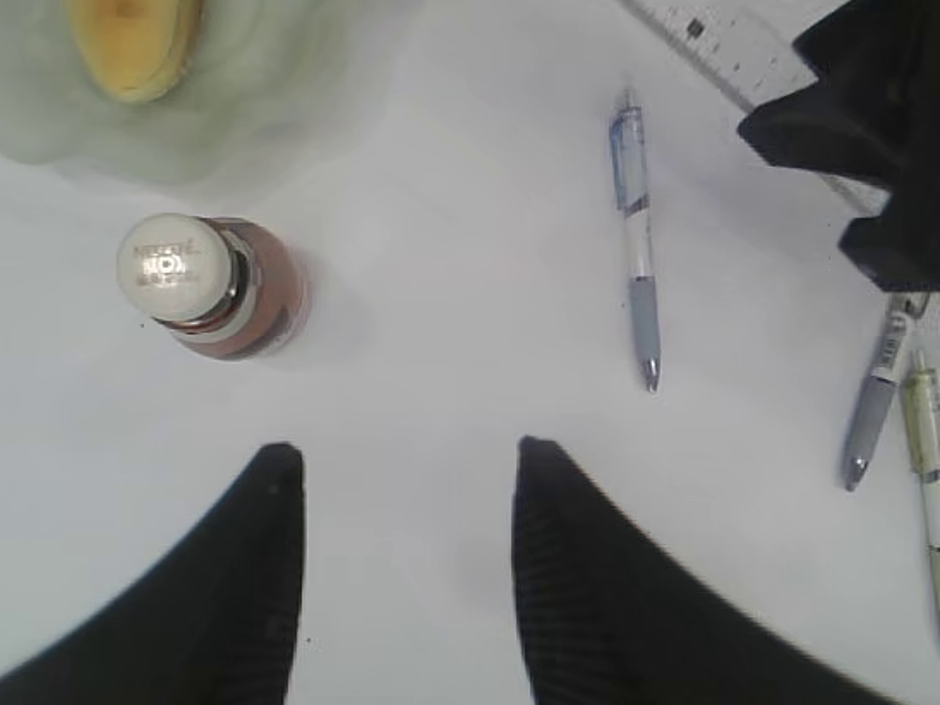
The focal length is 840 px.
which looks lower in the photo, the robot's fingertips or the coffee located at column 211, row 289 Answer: the robot's fingertips
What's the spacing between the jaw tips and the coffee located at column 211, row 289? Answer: 148 mm
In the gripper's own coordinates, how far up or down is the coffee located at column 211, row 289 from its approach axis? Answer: down by 21 mm
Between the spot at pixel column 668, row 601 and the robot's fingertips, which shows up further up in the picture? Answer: the robot's fingertips
